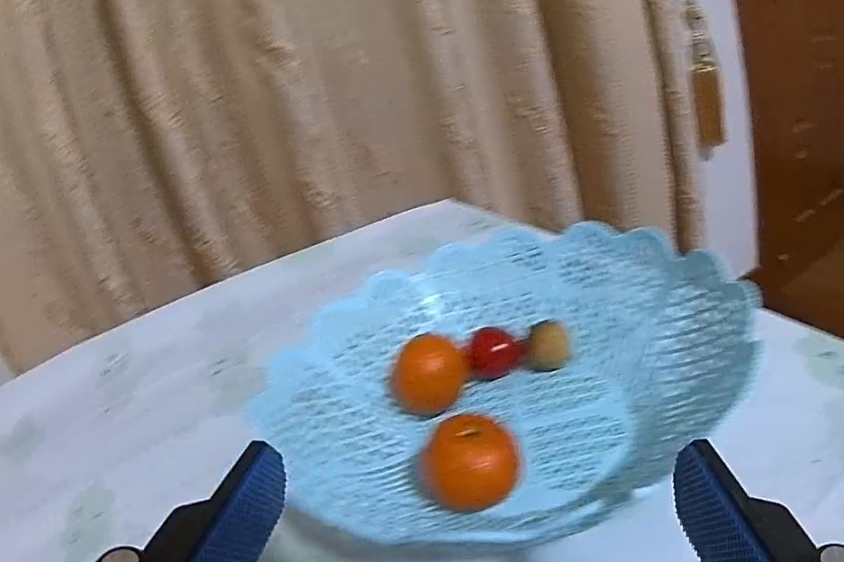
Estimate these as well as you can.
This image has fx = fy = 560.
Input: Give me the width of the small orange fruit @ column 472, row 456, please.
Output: 0.037 m
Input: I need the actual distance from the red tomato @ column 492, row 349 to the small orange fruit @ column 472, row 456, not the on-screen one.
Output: 0.088 m
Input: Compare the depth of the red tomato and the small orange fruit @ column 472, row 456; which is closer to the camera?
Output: the small orange fruit
